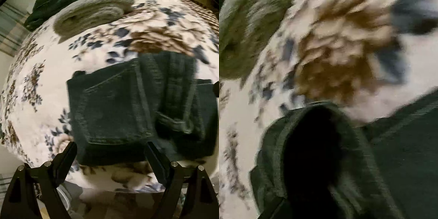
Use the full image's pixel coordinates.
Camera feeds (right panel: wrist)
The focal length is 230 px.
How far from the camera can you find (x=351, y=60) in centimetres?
22.2

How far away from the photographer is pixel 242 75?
0.519m

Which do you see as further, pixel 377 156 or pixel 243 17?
pixel 243 17

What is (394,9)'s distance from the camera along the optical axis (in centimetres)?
18.4

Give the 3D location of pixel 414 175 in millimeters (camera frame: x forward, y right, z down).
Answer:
(149, 60, 47)

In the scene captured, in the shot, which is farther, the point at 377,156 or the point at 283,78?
the point at 283,78

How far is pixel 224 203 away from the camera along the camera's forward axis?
0.711 metres

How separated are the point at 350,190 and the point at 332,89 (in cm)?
10.8

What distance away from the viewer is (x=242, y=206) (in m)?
0.534

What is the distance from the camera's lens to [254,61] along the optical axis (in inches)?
19.05

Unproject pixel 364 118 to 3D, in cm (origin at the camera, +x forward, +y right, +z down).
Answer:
(20.4, 3.2, 0.8)

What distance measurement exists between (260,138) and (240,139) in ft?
0.500

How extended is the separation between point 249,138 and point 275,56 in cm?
18.6

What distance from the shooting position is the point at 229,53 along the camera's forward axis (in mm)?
447

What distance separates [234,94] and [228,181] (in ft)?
0.857

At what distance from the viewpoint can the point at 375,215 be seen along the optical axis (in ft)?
0.545

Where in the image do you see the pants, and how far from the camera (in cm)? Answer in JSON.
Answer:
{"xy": [425, 171], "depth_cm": 14.3}

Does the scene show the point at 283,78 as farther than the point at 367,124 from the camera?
Yes
